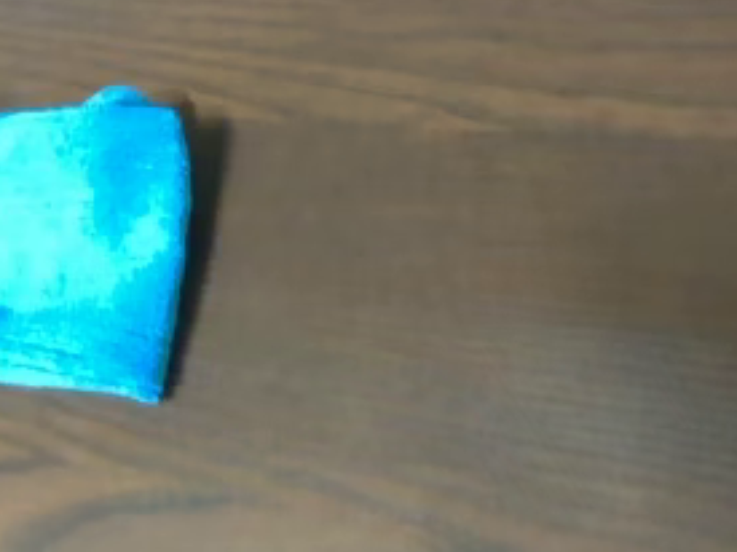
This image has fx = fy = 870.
### Depth reading at pixel <17, 247>, in cm? Answer in JSON.
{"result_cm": 38.4}

### How far is it from pixel <277, 81> over to pixel <604, 523>, in cm? Answer in JSON.
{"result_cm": 25.4}

### How far is pixel <309, 226> from me, looking through this camera, in cm? Answer in JSON.
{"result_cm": 38.9}

